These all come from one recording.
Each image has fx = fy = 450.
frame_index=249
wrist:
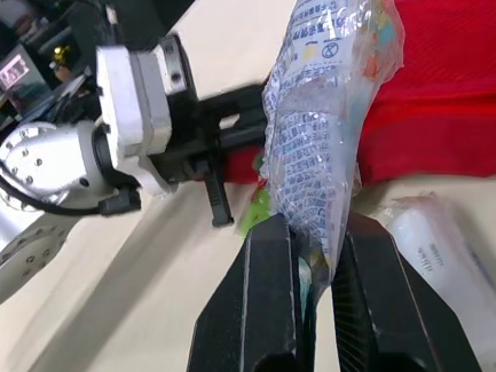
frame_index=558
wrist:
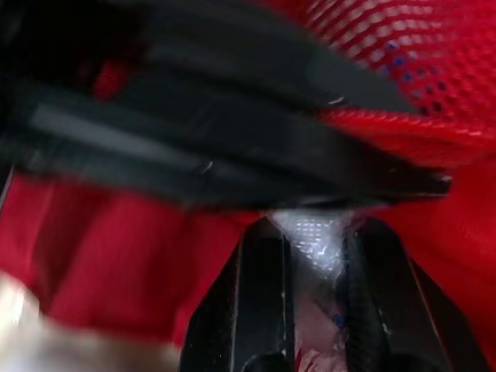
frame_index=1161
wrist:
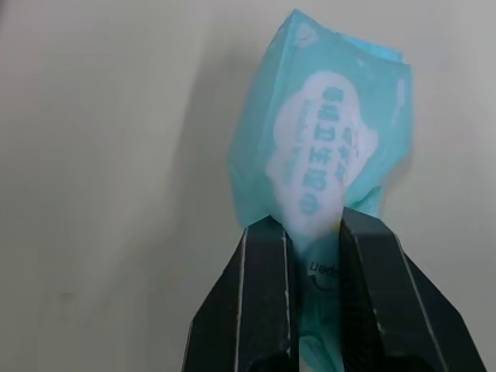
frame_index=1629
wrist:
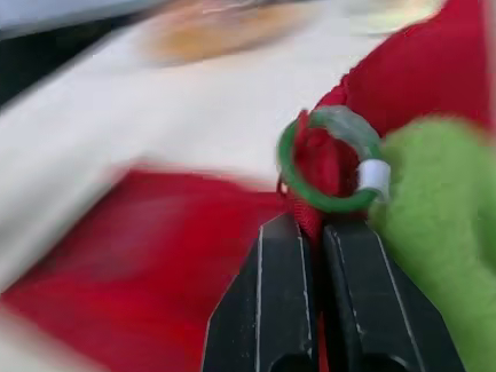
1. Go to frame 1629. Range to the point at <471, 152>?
95 mm.
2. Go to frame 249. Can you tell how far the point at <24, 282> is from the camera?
326 mm.
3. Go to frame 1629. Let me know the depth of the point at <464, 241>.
84 mm.
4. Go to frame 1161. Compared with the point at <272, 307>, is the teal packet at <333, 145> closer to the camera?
No.
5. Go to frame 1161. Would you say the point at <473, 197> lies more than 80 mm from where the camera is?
Yes.
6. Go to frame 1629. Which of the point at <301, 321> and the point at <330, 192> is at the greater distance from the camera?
The point at <330, 192>.
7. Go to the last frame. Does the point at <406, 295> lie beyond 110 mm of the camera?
No.
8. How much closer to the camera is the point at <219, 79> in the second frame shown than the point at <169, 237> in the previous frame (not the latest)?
62 mm.
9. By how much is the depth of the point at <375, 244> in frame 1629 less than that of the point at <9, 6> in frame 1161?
103 mm.
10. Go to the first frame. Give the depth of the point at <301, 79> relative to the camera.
95 mm.
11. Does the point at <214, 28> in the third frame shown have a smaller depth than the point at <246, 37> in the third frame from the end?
No.
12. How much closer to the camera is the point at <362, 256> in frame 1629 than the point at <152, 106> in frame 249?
162 mm.
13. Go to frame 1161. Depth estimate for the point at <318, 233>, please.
84 mm.
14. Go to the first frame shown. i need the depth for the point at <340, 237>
77 mm.
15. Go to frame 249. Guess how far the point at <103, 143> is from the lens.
287 mm.
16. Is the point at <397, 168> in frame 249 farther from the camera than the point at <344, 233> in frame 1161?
Yes.
